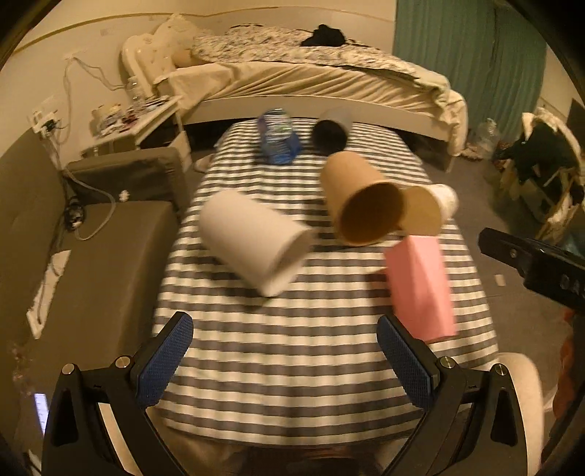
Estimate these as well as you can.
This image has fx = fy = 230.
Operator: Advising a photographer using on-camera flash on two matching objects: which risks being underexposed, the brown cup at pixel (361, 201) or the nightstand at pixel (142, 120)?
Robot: The nightstand.
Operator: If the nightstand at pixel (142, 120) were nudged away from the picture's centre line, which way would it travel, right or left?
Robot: Left.
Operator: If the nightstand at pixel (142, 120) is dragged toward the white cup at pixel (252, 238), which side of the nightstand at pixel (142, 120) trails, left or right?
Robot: Left.
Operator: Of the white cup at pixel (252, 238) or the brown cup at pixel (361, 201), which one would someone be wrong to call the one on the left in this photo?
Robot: The brown cup.
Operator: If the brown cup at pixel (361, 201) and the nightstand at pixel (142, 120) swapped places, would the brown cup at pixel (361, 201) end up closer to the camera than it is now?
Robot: No.
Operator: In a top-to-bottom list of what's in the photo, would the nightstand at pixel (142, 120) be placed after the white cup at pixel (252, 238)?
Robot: No.
